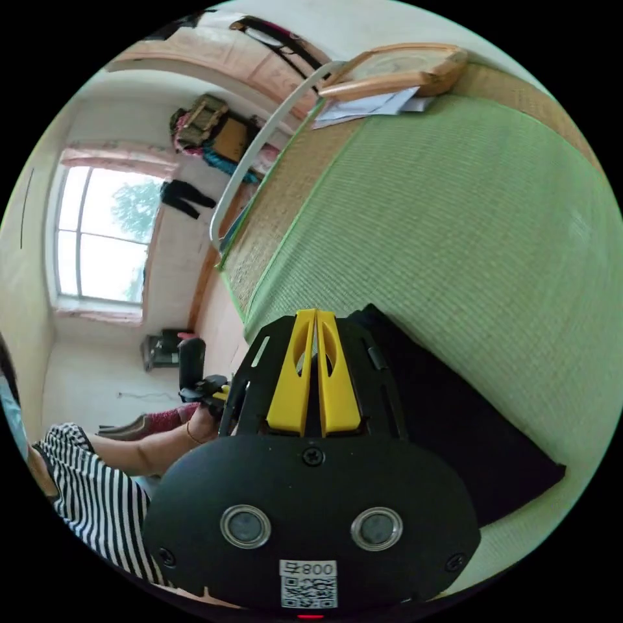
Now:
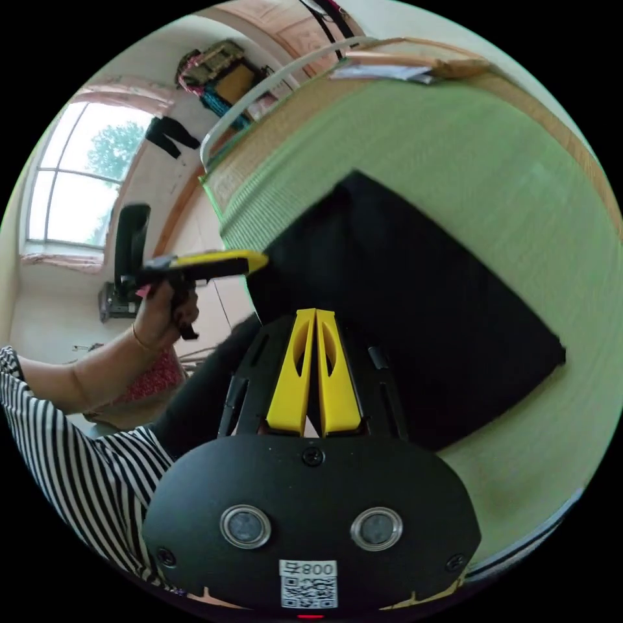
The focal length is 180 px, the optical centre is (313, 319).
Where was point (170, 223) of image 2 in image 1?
[202, 279]
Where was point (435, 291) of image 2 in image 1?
[440, 445]
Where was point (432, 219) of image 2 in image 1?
[449, 363]
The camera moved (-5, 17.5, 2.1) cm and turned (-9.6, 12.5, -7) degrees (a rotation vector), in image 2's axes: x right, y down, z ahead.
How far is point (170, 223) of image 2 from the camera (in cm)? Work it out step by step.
Same point in image 1: (202, 279)
Lens distortion: too large to triangulate
Depth ≈ 226.3 cm
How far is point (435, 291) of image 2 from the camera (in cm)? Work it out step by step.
Same point in image 1: (440, 445)
Lens distortion: too large to triangulate
Depth ≈ 18.9 cm
